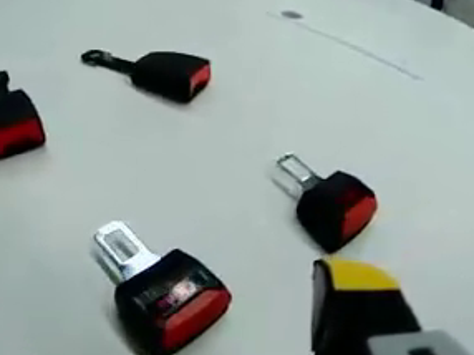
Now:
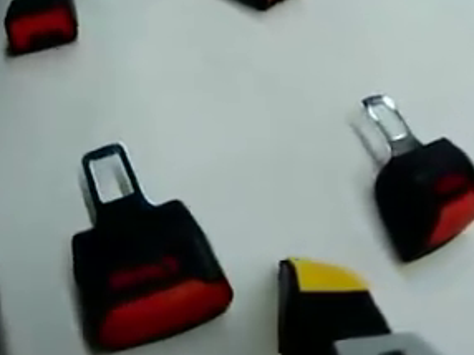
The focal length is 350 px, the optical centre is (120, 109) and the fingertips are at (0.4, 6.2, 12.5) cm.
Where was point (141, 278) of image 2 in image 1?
[172, 299]
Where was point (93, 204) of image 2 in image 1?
[113, 266]
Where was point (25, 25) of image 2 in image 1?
[3, 136]
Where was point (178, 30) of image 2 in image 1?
[124, 128]
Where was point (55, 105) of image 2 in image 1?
[48, 200]
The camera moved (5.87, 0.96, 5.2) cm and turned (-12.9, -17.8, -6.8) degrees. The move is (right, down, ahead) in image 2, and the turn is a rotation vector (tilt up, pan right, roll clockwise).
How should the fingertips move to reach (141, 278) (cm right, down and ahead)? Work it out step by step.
In image 1: (172, 299)
Lens distortion: noticeable, but triangulation still works here
Corrected for the turn = (172, 299) rotated by (12.9, 17.8, 6.8) degrees = (262, 229)
Disparity in x = 262 − 141 = 121 px
Pixels from centre = 262 − 120 = 142 px
Depth = (focal length × move right − pixels from centre × move ahead) / disparity = (350 × 5.87 − 142 × 5.2) / 121 = (2054.5 − 738.4) / 121 = 1316.1 / 121 = 10.9 cm
Right of the camera ≈ 0.7 cm
Down from the camera ≈ 5.8 cm
From the fingertips = (right, down, depth) − fingertips = (0.7, 5.8, 10.9) − (0.4, 6.2, 12.5) = (0.3, -0.4, -1.6) cm
Between the fingers? yes
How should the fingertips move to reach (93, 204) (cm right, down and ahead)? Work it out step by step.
In image 1: (113, 266)
Lens distortion: noticeable, but triangulation still works here
Corrected for the turn = (113, 266) rotated by (12.9, 17.8, 6.8) degrees = (208, 187)
Disparity in x = 208 − 93 = 115 px
Pixels from centre = 208 − 120 = 88 px
Depth = (focal length × move right − pixels from centre × move ahead) / disparity = (350 × 5.87 − 88 × 5.2) / 115 = (2054.5 − 457.6) / 115 = 1596.9 / 115 = 13.9 cm
Right of the camera ≈ -1.1 cm
Down from the camera ≈ 3.9 cm
From the fingertips = (right, down, depth) − fingertips = (-1.1, 3.9, 13.9) − (0.4, 6.2, 12.5) = (-1.5, -2.3, 1.4) cm
Between the fingers? no
